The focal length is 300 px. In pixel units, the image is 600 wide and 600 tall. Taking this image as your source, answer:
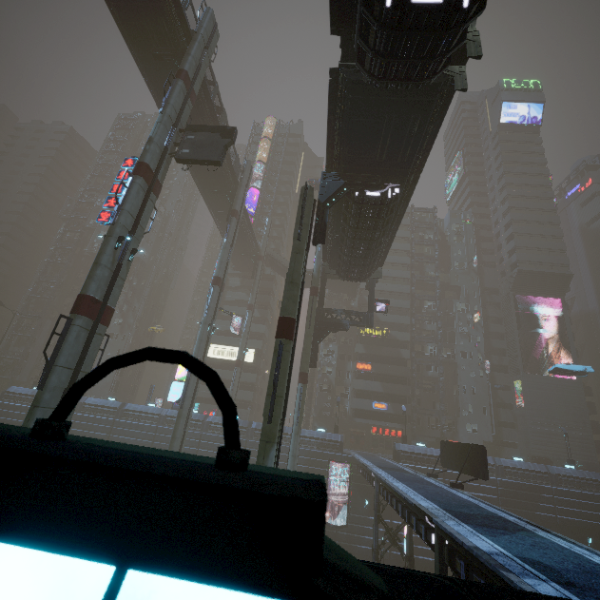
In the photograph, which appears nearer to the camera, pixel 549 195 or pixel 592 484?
pixel 592 484

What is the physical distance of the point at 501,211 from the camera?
62.1 metres

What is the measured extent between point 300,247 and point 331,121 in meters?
7.19

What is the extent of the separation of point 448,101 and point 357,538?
135 feet

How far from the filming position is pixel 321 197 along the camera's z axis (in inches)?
701

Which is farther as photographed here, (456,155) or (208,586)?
(456,155)

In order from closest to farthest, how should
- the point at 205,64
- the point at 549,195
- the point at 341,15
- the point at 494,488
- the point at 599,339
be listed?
1. the point at 341,15
2. the point at 205,64
3. the point at 494,488
4. the point at 549,195
5. the point at 599,339

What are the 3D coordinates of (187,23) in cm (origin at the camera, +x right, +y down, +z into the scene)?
(-905, -2224, 2456)

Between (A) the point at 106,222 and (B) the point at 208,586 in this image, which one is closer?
(B) the point at 208,586

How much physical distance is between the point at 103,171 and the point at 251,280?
4878cm

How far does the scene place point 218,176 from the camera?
37.3m

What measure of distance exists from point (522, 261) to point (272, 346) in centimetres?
5033

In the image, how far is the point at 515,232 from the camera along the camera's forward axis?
189 feet

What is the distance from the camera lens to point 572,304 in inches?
3058

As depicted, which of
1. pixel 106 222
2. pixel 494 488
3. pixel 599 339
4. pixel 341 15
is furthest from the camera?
pixel 599 339

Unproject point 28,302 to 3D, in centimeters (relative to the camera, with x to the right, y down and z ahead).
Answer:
(-5473, 62, 6089)

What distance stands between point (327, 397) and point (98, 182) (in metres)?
77.2

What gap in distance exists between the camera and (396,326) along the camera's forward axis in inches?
2103

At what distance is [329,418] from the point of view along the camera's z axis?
50.6 m

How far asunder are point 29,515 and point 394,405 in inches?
2075

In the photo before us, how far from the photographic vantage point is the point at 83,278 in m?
65.4

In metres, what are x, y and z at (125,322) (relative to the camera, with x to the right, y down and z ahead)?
(-34.93, 4.63, 60.79)

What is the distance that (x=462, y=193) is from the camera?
7392 cm
